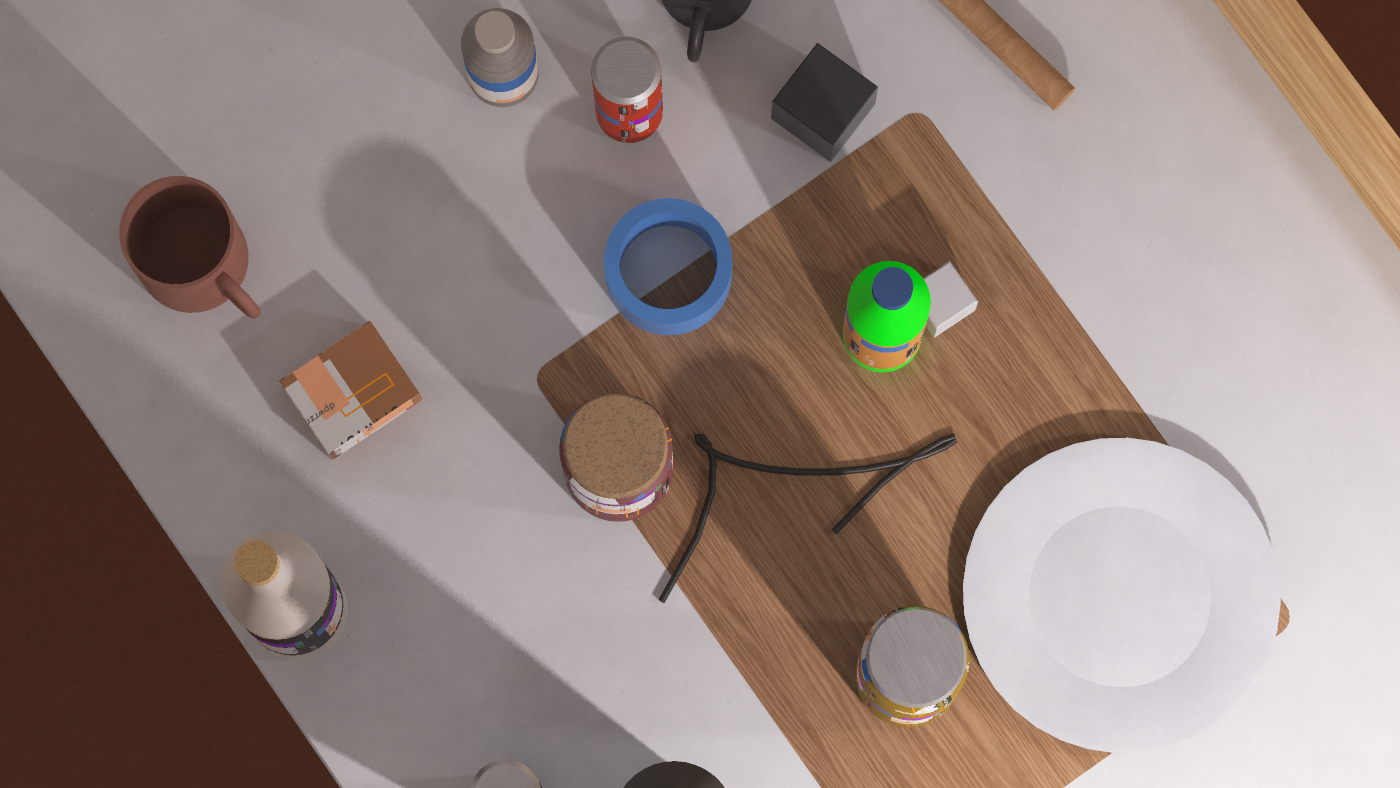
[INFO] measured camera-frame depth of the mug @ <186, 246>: 3.15 m
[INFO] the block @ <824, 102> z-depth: 3.11 m
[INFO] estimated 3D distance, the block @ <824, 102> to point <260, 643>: 0.60 m
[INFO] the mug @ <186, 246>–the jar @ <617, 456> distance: 0.40 m
